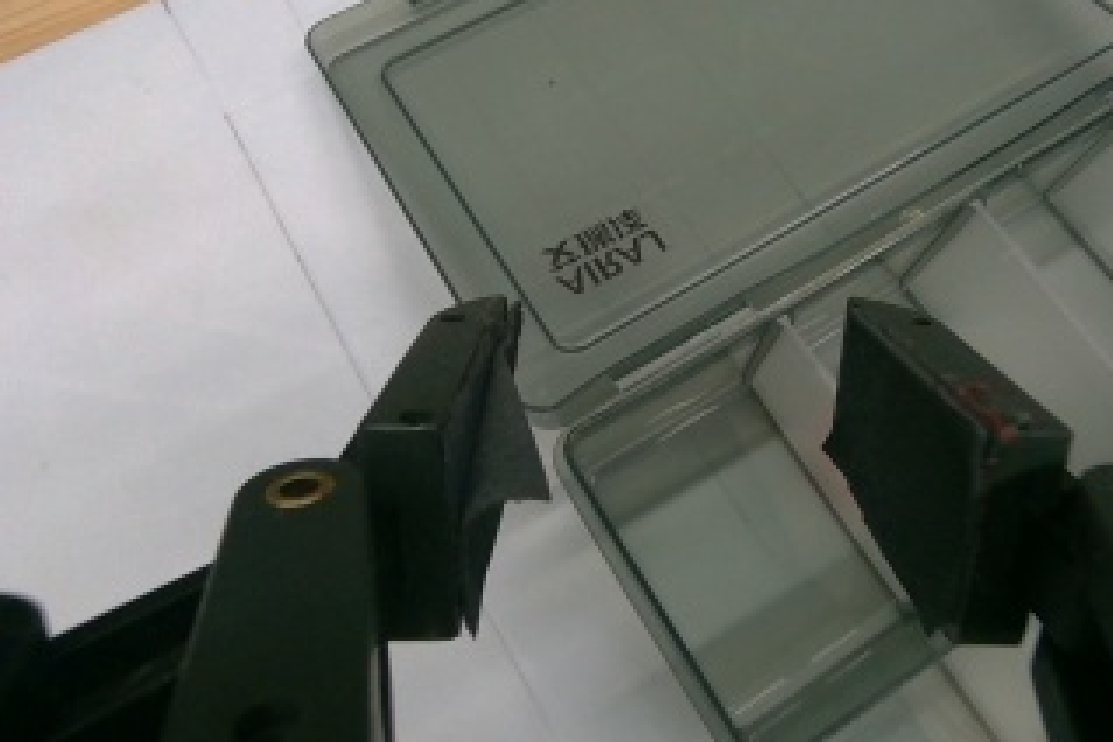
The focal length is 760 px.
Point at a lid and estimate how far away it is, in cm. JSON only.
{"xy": [659, 92], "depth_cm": 21.3}
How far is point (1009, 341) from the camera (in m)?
0.165
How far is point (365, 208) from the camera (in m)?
0.201
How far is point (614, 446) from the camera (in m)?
0.178
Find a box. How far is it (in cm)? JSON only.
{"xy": [740, 113], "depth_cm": 21.0}
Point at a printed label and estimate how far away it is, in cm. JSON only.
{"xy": [614, 243], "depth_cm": 17.7}
